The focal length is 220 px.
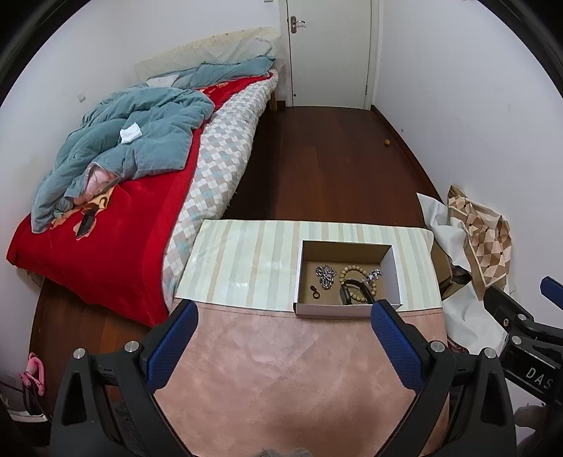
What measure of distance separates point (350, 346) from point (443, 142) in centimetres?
124.6

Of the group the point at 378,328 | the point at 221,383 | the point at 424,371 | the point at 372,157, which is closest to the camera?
the point at 424,371

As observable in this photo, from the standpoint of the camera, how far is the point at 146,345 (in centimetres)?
6.7

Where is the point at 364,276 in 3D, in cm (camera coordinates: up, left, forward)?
(-7.7, -16.4, 41.2)

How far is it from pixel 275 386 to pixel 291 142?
5.167 feet

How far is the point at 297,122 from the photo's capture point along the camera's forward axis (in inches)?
69.11

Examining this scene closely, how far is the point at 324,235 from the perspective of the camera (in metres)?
0.478

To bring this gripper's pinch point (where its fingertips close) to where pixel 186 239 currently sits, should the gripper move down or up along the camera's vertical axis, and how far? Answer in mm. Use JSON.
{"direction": "up", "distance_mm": 32}

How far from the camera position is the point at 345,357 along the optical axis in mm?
325

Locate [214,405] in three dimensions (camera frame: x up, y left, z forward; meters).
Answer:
(-0.293, 0.121, 0.279)

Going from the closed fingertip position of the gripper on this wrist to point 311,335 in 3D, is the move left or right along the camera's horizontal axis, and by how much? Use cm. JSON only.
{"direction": "right", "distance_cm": 5.1}

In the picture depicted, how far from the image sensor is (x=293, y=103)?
2005 mm

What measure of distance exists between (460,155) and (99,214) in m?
1.590

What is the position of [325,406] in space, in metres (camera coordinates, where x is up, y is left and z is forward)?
(-0.282, -0.070, 0.275)

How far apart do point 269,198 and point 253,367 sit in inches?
38.14

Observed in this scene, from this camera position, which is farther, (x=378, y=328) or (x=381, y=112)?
(x=381, y=112)

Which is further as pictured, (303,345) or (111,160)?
(111,160)

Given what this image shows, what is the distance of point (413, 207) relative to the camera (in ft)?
3.630

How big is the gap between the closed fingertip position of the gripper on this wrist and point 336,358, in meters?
0.277

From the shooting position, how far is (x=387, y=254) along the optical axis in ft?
1.264

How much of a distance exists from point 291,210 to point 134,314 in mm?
874

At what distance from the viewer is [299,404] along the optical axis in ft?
0.922

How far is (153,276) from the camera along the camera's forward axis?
395mm

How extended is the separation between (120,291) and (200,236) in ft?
0.903

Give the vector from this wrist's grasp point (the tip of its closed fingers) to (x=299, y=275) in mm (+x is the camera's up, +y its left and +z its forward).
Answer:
(-26, -26, 218)

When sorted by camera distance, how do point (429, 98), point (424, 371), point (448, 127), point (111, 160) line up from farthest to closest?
point (429, 98)
point (448, 127)
point (111, 160)
point (424, 371)

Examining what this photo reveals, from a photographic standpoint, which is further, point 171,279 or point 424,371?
point 171,279
